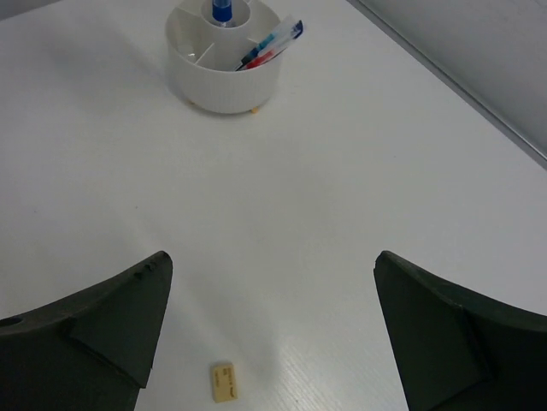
[request] How far would my fingertips travel in a straight line to get to the small tan block at pixel [223, 374]? Roughly is fine. Don't use digits.
[reply] Twenty-three centimetres
[request] Is the blue-capped bottle at a distance of less than 20 centimetres from the tips of the gripper fingers? Return a boolean.
[reply] False
